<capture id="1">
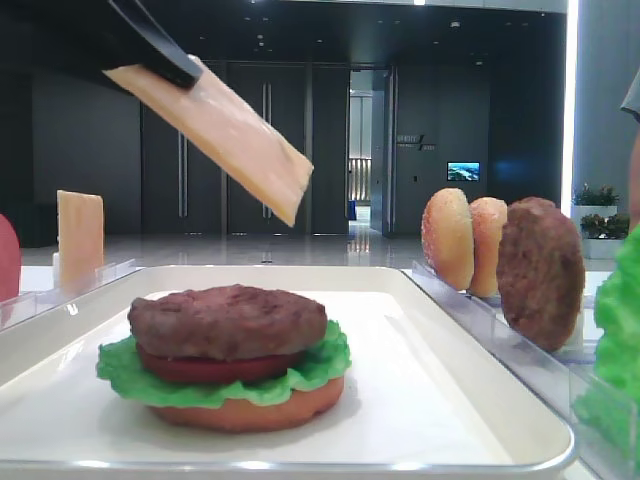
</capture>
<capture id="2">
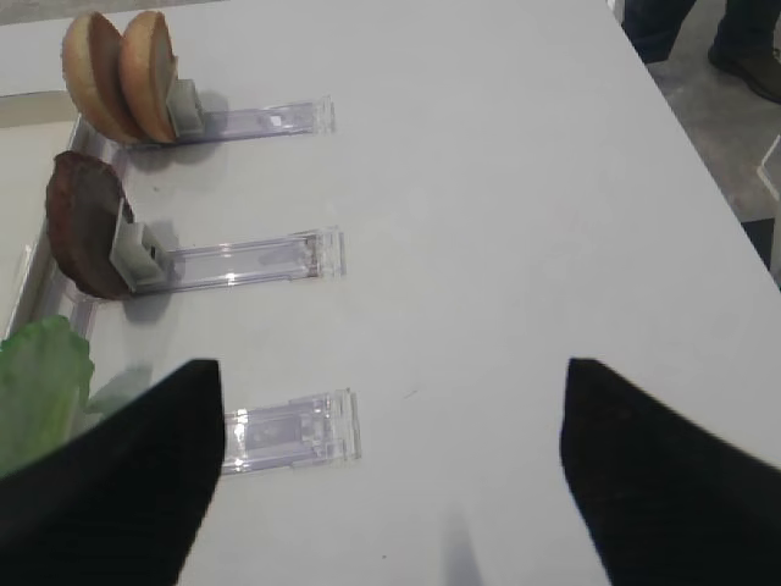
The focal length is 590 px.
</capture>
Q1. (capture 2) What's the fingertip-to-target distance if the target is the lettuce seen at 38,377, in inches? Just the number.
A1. 8.1

